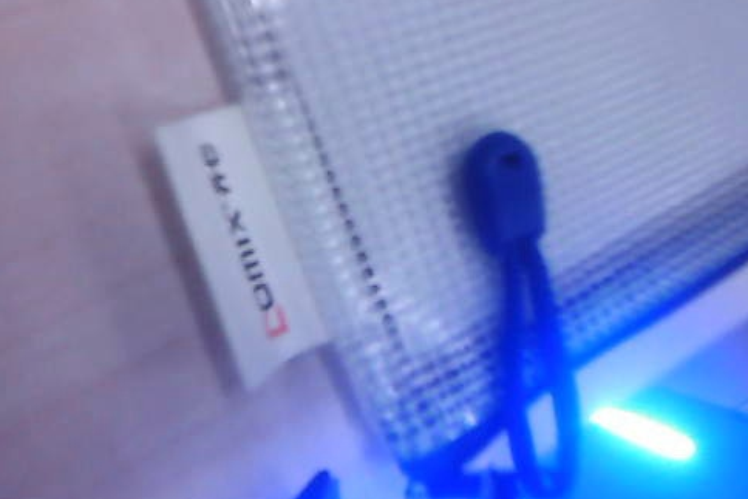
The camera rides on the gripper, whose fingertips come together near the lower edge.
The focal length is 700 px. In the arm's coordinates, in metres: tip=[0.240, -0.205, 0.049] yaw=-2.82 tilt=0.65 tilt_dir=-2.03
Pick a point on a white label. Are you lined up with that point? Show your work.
White label: at (252, 271)
Spot straight below the gripper: (341, 423)
Offset right in the picture: about -0.016 m
Offset up in the picture: about 0.028 m
Picture right, in the arm's axes = (cos(yaw), sin(yaw)) = (cos(-2.82), sin(-2.82)) = (-0.949, -0.316)
Picture up, in the arm's axes = (-sin(yaw), cos(yaw)) = (0.316, -0.949)
Move = offset right * picture right + offset up * picture up = -0.016 * (-0.949, -0.316) + 0.028 * (0.316, -0.949) = (0.024, -0.022) m
Goal = tip + move = (0.240, -0.205) + (0.024, -0.022) = (0.264, -0.227) m
Distance to move = sqrt(0.024^2 + (-0.022)^2) = 0.033 m
Lined up (within 0.02 m)? 0.033 >= 0.02, so no
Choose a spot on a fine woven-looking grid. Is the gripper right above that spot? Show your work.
Fine woven-looking grid: at (685, 28)
Spot straight below the gripper: (341, 423)
Offset right in the picture: about 0.071 m
Offset up in the picture: about 0.075 m
Picture right, in the arm's axes = (cos(yaw), sin(yaw)) = (cos(-2.82), sin(-2.82)) = (-0.949, -0.316)
Picture up, in the arm's axes = (-sin(yaw), cos(yaw)) = (0.316, -0.949)
Move = offset right * picture right + offset up * picture up = 0.071 * (-0.949, -0.316) + 0.075 * (0.316, -0.949) = (-0.044, -0.094) m
Goal = tip + move = (0.240, -0.205) + (-0.044, -0.094) = (0.196, -0.299) m
Distance to move = sqrt((-0.044)^2 + (-0.094)^2) = 0.104 m
Lined up (within 0.02 m)? 0.104 >= 0.02, so no
